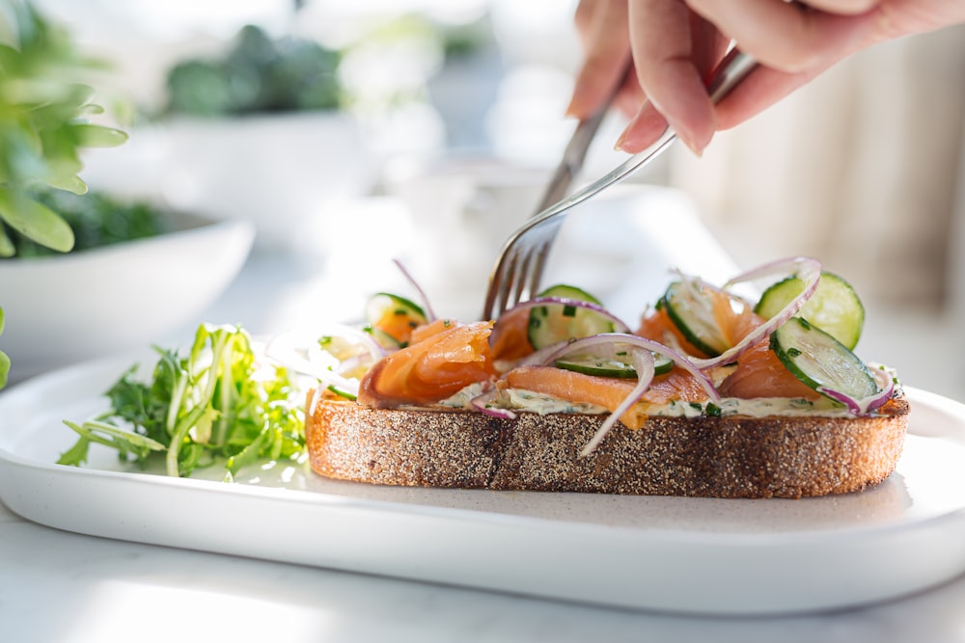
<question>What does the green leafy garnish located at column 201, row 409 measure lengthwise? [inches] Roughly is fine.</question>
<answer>~3 inches</answer>
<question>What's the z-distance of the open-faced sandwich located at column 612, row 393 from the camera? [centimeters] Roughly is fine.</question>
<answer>~35 centimeters</answer>
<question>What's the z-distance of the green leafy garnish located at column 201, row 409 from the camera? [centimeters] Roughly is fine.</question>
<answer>~37 centimeters</answer>
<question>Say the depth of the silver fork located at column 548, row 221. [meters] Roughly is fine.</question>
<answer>~0.39 meters</answer>
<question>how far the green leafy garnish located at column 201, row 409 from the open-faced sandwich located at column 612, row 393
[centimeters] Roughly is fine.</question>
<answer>~12 centimeters</answer>
